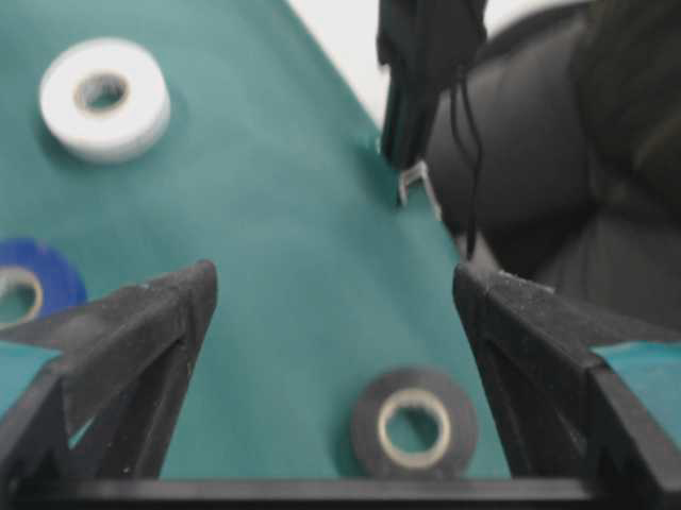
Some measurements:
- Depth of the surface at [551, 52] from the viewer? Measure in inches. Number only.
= 26.9
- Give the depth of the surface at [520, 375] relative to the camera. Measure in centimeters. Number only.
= 13.4
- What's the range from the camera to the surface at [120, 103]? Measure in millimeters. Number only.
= 434
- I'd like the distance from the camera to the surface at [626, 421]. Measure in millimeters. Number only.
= 86
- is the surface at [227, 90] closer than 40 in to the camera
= Yes
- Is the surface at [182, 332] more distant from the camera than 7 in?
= No
